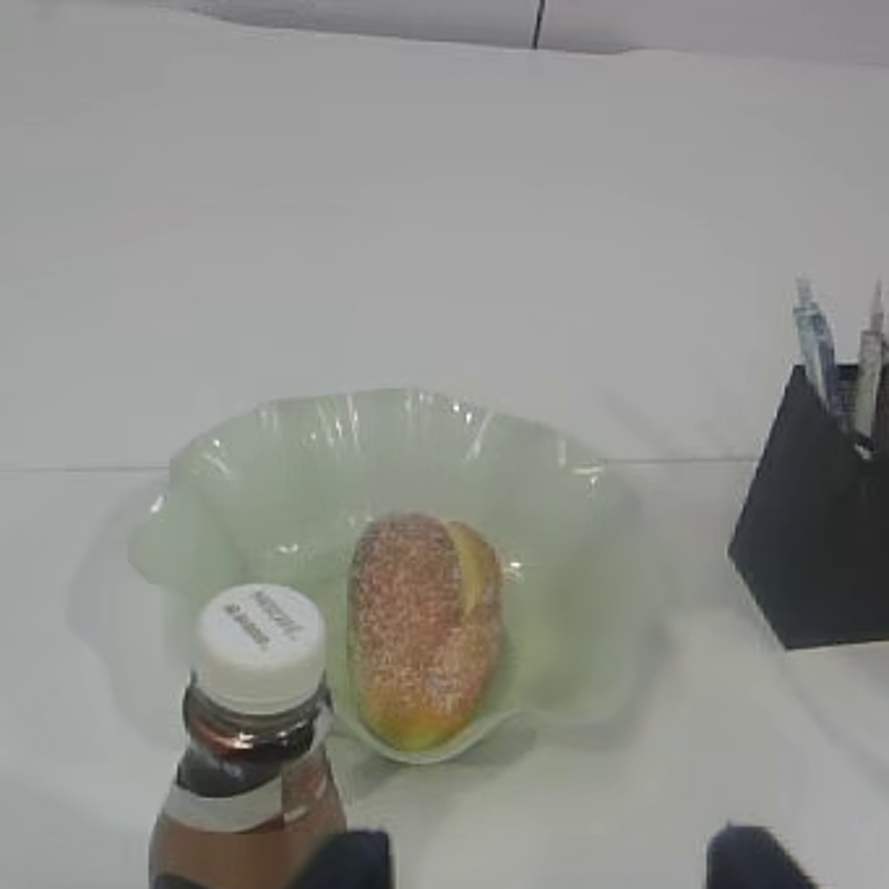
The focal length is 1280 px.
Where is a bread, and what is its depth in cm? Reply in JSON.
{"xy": [423, 632], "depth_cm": 48.2}
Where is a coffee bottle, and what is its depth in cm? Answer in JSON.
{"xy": [254, 806], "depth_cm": 33.4}
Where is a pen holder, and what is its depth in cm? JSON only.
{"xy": [851, 527], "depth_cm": 54.5}
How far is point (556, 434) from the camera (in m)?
0.60
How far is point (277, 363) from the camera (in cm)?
70.0
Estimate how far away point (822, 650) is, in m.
0.59
